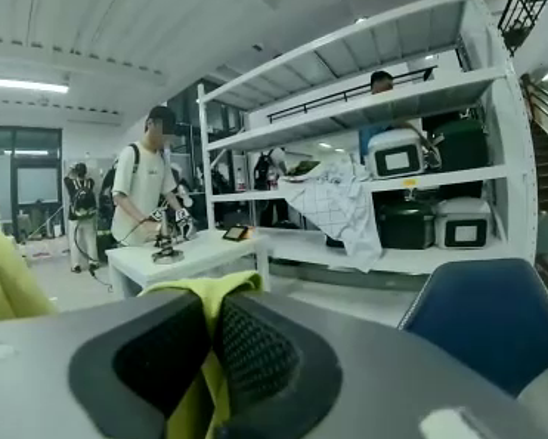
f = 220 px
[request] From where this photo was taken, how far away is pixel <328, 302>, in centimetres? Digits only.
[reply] 167.5
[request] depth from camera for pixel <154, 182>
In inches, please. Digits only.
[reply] 50.2
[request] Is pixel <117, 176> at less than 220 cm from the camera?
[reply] Yes
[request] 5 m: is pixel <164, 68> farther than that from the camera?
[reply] No
